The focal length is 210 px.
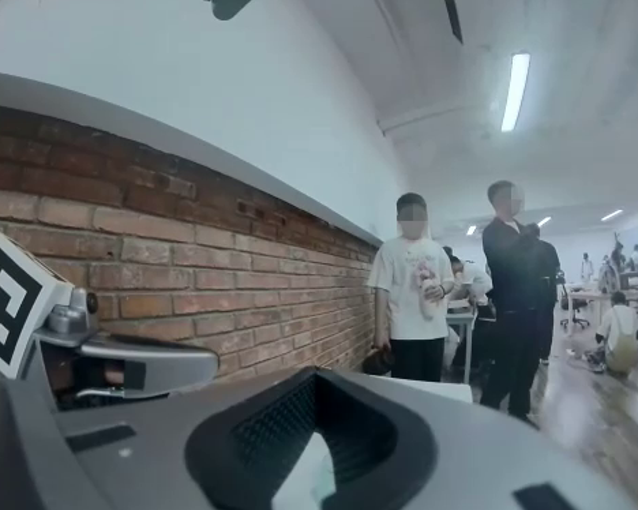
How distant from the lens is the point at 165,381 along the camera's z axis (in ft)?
0.32

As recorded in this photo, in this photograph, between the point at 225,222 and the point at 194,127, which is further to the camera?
the point at 225,222

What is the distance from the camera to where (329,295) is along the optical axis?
973 millimetres

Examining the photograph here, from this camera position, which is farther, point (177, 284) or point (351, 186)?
point (351, 186)

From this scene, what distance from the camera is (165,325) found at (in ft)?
1.26

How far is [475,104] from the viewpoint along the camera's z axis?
60.12 inches

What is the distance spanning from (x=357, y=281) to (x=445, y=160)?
2.91 m

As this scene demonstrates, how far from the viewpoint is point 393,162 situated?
7.365 feet

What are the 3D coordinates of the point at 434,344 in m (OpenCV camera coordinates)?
(0.695, 0.530, 1.065)

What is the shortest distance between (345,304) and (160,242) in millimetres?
913

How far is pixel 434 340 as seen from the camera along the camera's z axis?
3.506 ft

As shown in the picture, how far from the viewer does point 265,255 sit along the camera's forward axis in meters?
0.68

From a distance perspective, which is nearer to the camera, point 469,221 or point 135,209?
point 135,209

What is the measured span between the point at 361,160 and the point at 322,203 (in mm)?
686

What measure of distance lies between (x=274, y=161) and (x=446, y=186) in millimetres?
3283

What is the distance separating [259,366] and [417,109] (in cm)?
251.9

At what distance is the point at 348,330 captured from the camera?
108.2 cm

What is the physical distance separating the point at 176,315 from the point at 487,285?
2990 mm

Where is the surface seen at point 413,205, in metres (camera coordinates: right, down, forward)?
(0.609, -0.328, 1.244)

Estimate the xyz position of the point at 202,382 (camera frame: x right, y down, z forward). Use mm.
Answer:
(-87, 92, 123)

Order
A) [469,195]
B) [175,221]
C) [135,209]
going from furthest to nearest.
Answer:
1. [469,195]
2. [175,221]
3. [135,209]

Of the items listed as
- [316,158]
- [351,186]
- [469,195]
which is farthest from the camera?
[469,195]

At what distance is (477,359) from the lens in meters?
1.75
